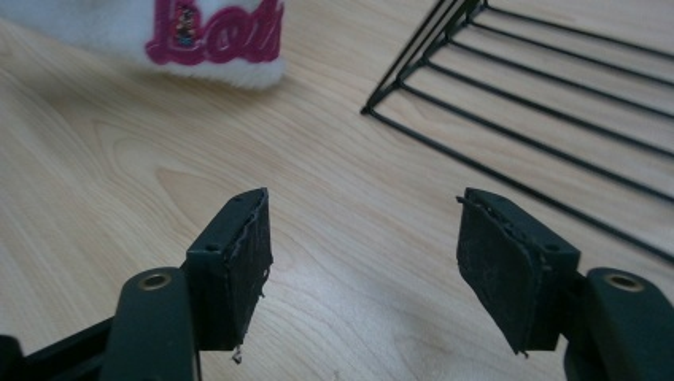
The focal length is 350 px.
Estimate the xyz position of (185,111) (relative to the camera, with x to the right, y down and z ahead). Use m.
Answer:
(-0.098, -0.051, 0.224)

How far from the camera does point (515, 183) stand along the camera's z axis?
17.4 cm

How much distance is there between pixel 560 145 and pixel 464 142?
0.164ft

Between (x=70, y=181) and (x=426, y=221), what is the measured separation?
196 mm

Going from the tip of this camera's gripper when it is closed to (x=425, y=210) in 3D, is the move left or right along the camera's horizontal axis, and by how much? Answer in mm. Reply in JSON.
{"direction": "right", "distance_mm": 35}

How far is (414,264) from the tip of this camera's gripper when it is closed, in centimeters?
5.5

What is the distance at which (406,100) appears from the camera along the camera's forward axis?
0.21 meters

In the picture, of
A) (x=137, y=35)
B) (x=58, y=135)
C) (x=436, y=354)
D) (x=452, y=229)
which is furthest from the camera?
(x=58, y=135)

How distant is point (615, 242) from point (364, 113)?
140 mm

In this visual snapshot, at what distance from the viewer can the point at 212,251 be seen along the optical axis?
2.63 inches

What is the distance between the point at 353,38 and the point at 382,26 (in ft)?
0.09

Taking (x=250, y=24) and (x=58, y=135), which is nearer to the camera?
(x=250, y=24)

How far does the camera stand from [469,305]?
0.14 m

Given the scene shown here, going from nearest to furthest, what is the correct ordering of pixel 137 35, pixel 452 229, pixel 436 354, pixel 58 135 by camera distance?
pixel 436 354 → pixel 452 229 → pixel 137 35 → pixel 58 135

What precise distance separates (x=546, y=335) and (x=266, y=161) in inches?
6.14

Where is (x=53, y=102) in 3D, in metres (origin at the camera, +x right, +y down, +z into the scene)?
(-0.197, -0.061, 0.239)

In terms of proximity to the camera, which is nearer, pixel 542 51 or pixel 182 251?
pixel 182 251

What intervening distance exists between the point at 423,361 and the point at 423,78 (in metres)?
0.17

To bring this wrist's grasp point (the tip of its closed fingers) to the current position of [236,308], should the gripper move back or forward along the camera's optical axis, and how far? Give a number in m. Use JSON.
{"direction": "back", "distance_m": 0.042}

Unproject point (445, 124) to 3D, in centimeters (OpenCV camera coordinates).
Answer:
(6.4, -3.8, 20.1)

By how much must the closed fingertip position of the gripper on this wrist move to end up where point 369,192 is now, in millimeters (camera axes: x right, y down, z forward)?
(8, -5, 64)

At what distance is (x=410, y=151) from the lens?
0.19 metres

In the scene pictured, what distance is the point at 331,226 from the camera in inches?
6.58

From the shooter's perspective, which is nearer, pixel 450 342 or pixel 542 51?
pixel 450 342

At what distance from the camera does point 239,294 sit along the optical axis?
73 mm

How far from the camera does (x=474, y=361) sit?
0.13 meters

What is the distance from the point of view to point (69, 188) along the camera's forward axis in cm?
19.1
